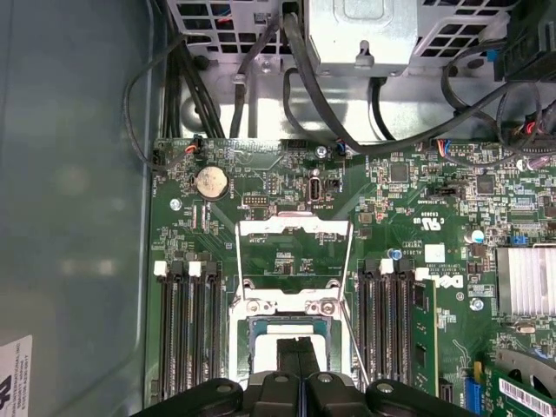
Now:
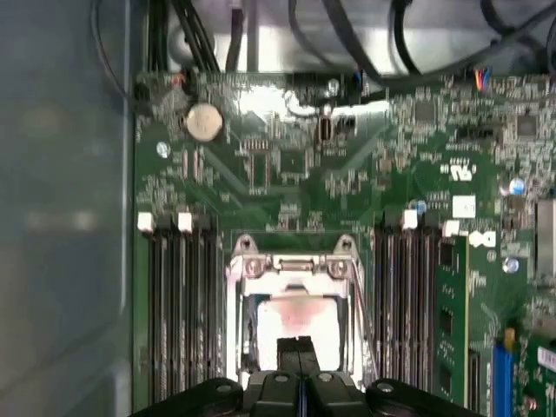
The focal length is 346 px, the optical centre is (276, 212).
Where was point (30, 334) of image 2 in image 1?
[72, 369]
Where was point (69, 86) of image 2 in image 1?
[105, 161]
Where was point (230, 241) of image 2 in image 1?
[233, 284]
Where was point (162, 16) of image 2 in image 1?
[176, 89]
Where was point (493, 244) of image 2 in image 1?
[460, 286]
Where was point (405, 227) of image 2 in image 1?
[383, 272]
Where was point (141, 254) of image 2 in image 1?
[154, 295]
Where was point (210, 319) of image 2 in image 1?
[214, 354]
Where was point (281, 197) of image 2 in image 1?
[277, 246]
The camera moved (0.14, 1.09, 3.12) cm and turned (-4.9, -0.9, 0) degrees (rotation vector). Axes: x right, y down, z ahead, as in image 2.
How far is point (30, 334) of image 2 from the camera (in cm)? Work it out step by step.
In image 1: (72, 369)
Lens distortion: small
Corrected for the turn = (72, 369) rotated by (4.9, 0.9, 0) degrees = (86, 333)
Disparity in x = 86 - 30 = 56 px
Pixels from centre = 86 - 276 = -190 px
Depth = (focal length × move right - pixels from centre × move ahead) / disparity = (346 × 0.14 - (-190) × 3.12) / 56 = (48.44 - (-592.8)) / 56 = 641.24 / 56 = 11.5 cm
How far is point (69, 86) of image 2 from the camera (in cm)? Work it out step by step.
In image 1: (105, 161)
Lens distortion: small
Corrected for the turn = (105, 161) rotated by (4.9, 0.9, 0) degrees = (109, 131)
Disparity in y = 131 - 86 = 45 px
Pixels from centre = 131 - 212 = -81 px
Depth = (focal length × move down - pixels from centre × move ahead) / disparity = (346 × 1.09 - (-81) × 3.12) / 45 = (377.14 - (-252.72)) / 45 = 629.86 / 45 = 14.0 cm
